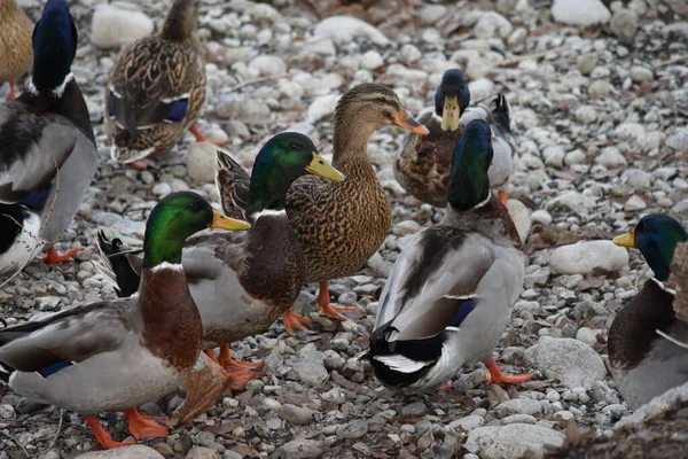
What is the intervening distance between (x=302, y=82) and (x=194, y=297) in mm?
7539

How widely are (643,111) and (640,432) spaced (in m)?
8.91

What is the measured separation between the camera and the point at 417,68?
1719 centimetres

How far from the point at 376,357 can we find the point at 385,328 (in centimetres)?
13

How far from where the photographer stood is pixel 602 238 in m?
12.4

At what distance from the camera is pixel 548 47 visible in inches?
690

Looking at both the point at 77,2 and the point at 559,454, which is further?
the point at 77,2

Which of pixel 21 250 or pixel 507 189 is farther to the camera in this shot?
pixel 507 189

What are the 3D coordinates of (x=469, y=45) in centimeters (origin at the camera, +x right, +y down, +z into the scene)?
(110, -162, 1773)

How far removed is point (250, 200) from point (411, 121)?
210 centimetres

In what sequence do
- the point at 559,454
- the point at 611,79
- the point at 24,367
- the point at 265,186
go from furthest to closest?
1. the point at 611,79
2. the point at 265,186
3. the point at 24,367
4. the point at 559,454

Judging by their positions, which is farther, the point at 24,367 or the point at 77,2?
the point at 77,2

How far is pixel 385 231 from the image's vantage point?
36.1ft

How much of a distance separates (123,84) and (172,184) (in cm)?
76

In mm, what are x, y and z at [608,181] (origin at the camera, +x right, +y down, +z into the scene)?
(1809, -326, 13812)

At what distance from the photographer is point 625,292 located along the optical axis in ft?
36.9

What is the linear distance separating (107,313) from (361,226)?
252 centimetres

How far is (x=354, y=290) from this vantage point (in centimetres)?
1174

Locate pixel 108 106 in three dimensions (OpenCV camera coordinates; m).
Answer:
(-1.63, -0.85, 13.93)

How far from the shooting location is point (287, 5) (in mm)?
19141

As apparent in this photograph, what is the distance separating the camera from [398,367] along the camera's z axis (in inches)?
333

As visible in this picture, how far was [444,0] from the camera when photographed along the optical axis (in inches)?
754

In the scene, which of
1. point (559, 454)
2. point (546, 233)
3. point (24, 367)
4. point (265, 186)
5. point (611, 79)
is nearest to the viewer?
point (559, 454)
